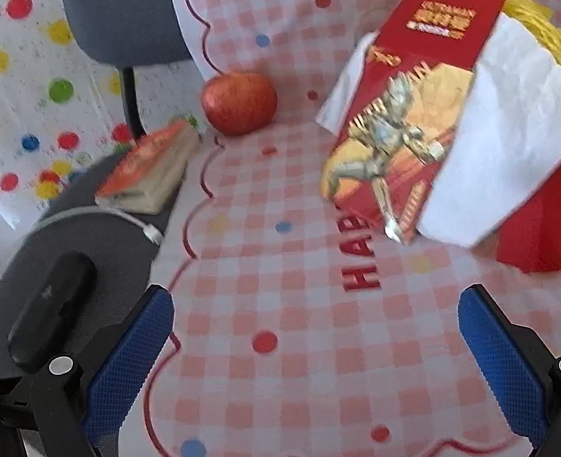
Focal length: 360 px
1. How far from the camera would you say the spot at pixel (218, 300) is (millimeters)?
230 millimeters
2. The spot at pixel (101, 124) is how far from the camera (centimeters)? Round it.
55 centimeters
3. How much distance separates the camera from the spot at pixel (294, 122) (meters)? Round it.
0.38 meters
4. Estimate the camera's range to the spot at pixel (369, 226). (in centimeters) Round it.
24 centimeters
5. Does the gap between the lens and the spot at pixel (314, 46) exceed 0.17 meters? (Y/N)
Y
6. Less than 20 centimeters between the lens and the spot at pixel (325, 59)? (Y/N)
N
